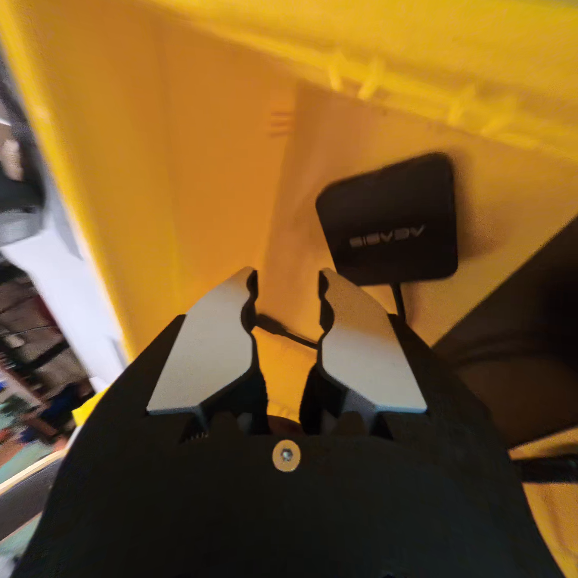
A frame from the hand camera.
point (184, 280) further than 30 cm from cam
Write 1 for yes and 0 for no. 0
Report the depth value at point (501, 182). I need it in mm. 104 mm
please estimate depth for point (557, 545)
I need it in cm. 16 cm
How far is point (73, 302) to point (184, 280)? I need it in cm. 37 cm
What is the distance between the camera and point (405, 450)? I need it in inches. 2 in
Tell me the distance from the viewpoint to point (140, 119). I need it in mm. 62 mm
